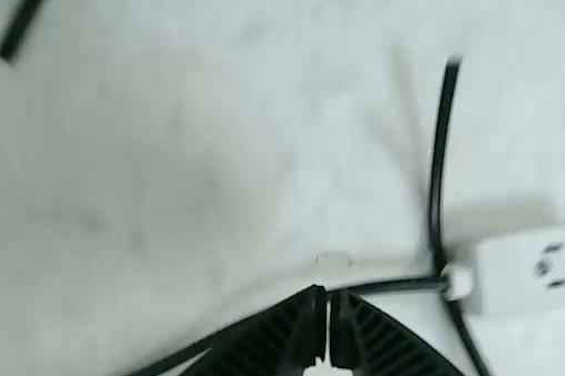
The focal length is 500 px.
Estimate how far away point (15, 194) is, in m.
0.17
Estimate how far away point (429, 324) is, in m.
0.19
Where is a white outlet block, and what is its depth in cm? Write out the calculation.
Position in the image: (545, 268)
Edges: (528, 230), (539, 310)
Size in pixels = √((539 − 528)² + (310 − 230)²) = 81 px
True size ≈ 2.8 cm
Depth = focal length × true size ÷ size in pixels = 500 × 2.8 ÷ 81 = 17.3 cm
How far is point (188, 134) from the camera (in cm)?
17.8
